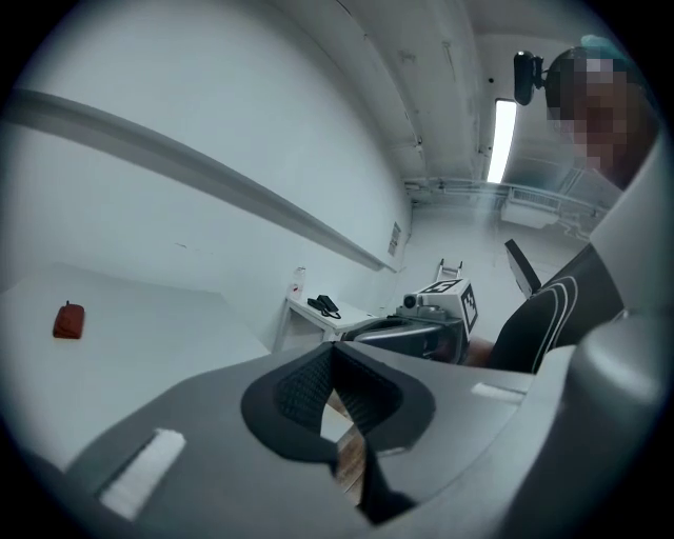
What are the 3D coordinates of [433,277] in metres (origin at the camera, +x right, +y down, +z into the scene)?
(1.949, 0.179, 2.929)

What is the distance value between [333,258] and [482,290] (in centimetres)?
286.0

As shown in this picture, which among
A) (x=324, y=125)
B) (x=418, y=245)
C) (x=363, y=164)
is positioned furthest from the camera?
(x=418, y=245)

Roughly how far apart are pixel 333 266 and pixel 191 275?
52.76 inches

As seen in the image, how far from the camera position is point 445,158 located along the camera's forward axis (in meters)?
1.958

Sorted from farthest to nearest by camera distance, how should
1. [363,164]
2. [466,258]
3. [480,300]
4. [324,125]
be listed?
[466,258]
[480,300]
[363,164]
[324,125]

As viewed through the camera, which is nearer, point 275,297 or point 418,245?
point 275,297

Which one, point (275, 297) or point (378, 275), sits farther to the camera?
point (378, 275)

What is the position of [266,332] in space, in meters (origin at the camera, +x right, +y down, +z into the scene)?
(-0.621, 0.566, 1.289)

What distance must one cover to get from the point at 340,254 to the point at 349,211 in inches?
20.26

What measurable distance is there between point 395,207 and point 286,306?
2344 millimetres

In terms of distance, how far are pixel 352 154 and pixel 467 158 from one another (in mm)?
1987

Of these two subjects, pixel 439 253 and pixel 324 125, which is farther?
pixel 439 253

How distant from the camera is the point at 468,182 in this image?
2.176 m

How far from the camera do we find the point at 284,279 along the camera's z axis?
1336mm

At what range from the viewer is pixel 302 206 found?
113.3 centimetres

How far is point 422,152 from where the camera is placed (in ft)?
5.682

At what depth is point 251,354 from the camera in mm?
471

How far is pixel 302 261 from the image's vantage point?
144.8 cm

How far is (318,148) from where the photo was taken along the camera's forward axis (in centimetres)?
112.4

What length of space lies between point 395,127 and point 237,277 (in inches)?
100.05

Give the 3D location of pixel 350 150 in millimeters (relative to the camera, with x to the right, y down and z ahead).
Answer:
(135, -1220, 1407)

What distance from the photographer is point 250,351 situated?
1.594 feet
